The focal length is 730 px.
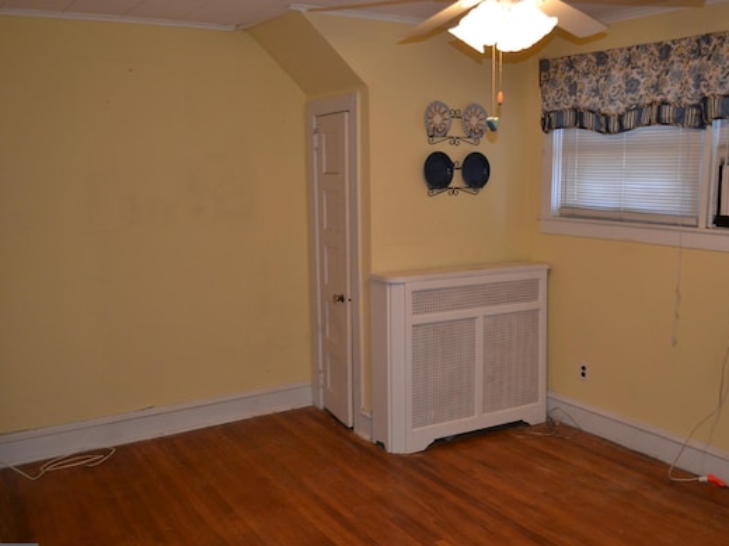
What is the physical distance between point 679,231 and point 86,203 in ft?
10.4

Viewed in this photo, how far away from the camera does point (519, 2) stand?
91.3 inches

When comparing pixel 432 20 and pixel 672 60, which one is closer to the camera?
pixel 432 20

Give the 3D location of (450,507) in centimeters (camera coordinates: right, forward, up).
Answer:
(41, 342, -111)

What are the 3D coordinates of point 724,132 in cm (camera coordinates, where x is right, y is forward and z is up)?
(175, 347, 69)

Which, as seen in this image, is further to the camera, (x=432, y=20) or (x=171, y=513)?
(x=171, y=513)

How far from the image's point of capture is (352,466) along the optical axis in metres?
3.89

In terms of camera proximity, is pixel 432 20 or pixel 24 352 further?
pixel 24 352

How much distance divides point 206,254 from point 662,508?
2.85 meters

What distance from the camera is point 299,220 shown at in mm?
4687

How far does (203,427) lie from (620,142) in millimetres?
2989

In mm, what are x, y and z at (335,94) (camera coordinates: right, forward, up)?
(-167, 4264, 1048)

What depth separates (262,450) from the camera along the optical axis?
415cm

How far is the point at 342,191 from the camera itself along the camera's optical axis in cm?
425

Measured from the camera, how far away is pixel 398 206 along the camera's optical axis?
4.15 m

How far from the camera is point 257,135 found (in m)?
4.47

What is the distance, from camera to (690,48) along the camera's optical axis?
3.50 m

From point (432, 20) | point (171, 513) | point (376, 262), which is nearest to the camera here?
point (432, 20)

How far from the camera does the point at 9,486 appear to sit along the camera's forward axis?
3.75 m

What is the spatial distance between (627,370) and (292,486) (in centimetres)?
195

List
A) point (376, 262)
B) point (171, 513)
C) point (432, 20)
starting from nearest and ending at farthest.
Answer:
point (432, 20) < point (171, 513) < point (376, 262)

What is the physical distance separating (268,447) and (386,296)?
3.70 ft

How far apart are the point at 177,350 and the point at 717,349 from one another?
3.00 m
